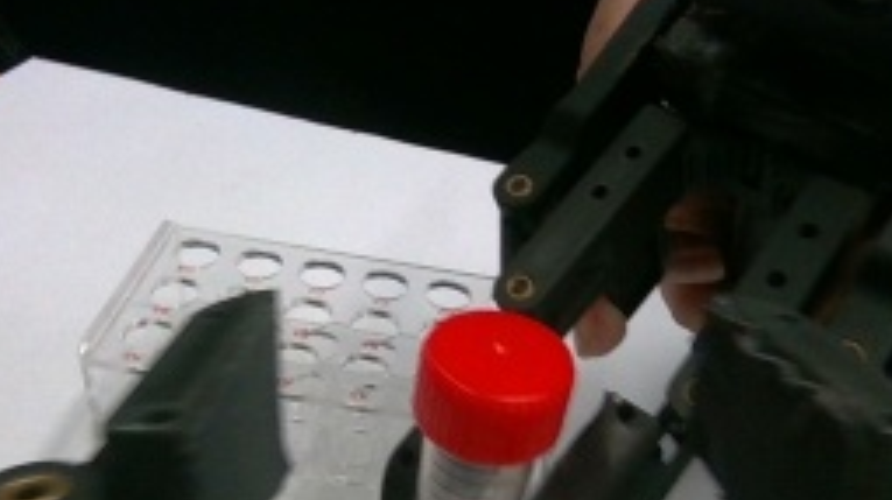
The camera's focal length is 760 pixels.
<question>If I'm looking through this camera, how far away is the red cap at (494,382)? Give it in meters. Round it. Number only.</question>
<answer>0.10</answer>
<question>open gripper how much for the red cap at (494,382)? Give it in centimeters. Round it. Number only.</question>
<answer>2</answer>
